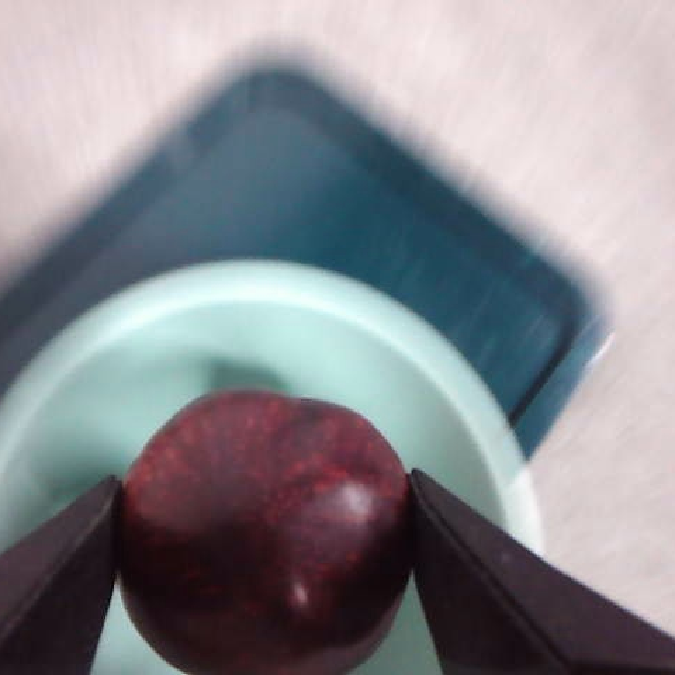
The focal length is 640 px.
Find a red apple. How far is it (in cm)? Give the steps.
Location: (263, 551)
Edge pixels: (120, 532), (405, 532)
Apparent span = 405 - 120 = 285 px
Physical span ≈ 4.9 cm
Distance = focal length · physical span / apparent span = 640 · 4.9 / 285 = 11.0 cm
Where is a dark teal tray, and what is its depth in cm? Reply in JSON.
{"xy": [276, 175], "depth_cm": 23.0}
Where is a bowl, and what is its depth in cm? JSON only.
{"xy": [281, 326], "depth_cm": 16.7}
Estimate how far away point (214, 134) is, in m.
0.233
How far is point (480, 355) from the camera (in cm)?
21.5
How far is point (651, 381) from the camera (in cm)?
22.1
